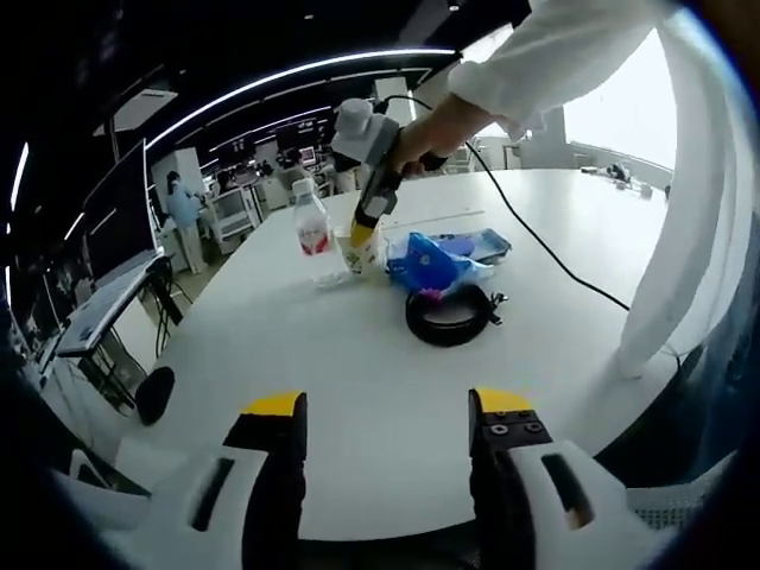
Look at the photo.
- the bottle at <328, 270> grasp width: 5.0 centimeters
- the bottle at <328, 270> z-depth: 39.5 centimeters
